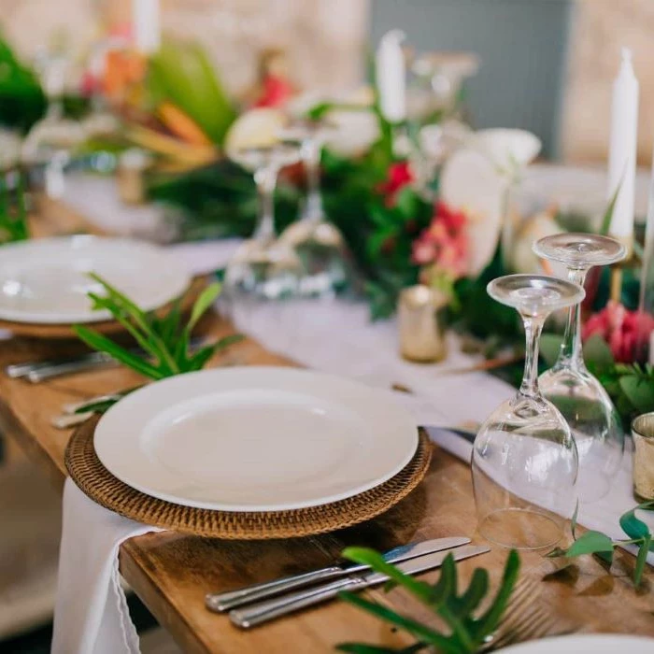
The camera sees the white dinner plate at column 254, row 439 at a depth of 4 feet.
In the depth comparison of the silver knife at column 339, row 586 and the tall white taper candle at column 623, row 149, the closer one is the silver knife.
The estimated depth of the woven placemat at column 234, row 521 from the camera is 4 feet.
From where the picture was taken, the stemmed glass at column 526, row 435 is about 4 feet away.
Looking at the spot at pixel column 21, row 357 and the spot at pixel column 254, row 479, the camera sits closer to the spot at pixel column 254, row 479.
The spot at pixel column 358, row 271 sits 6 feet from the camera.
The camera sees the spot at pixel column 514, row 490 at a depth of 4 feet.
